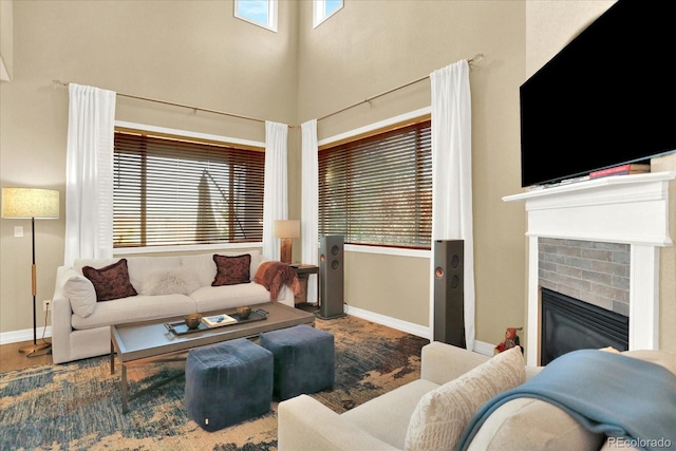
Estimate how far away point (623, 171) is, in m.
1.75
